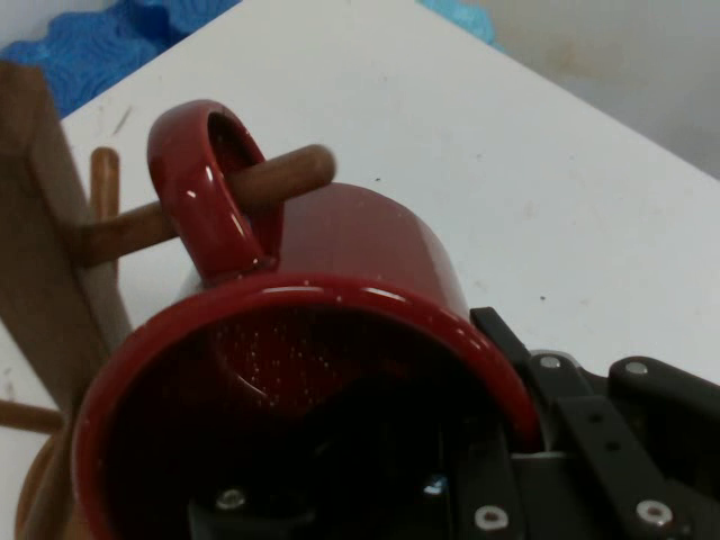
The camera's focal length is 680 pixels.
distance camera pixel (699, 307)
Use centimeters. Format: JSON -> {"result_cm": 49.8}
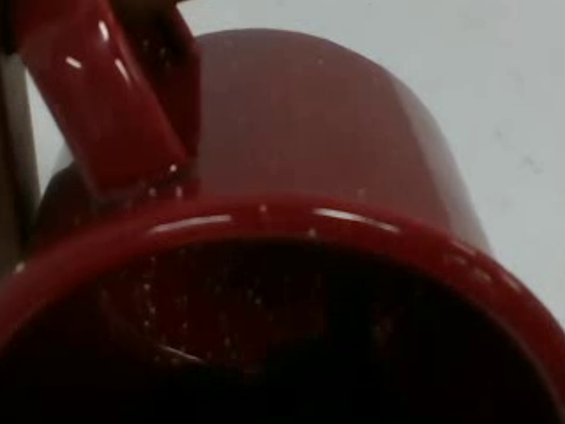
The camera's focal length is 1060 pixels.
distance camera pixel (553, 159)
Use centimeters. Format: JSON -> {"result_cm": 47.9}
